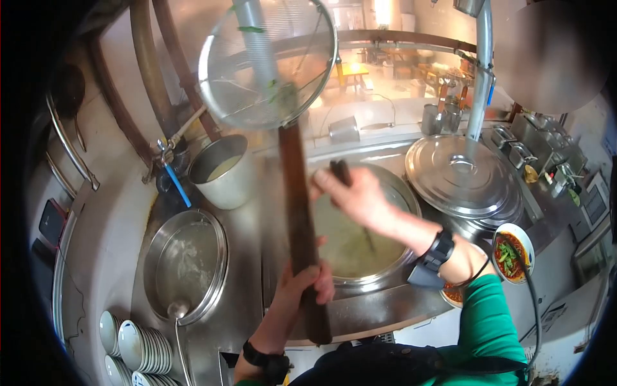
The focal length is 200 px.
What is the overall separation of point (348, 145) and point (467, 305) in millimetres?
848

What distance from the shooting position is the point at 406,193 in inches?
29.77

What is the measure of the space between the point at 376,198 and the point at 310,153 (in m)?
0.761

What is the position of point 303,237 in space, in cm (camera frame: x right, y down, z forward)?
(-2.9, 4.7, 25.5)

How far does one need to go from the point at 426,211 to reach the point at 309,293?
64.5cm

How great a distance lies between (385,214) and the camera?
0.242m

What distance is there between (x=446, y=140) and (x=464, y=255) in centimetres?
91.5

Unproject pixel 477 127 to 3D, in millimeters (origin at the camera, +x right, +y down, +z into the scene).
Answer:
(833, -401, 790)

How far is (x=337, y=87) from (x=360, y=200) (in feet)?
11.299

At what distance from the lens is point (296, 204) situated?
0.264m

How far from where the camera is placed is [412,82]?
254.9 centimetres

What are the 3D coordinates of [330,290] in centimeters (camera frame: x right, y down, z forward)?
(0.6, 11.5, 23.7)

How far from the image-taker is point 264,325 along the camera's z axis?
0.858 feet

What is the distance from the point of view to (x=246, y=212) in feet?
2.378

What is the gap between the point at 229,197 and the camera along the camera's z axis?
678mm

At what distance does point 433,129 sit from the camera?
0.903 metres

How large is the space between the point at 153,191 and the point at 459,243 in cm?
142.4

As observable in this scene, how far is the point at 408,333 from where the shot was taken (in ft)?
3.597
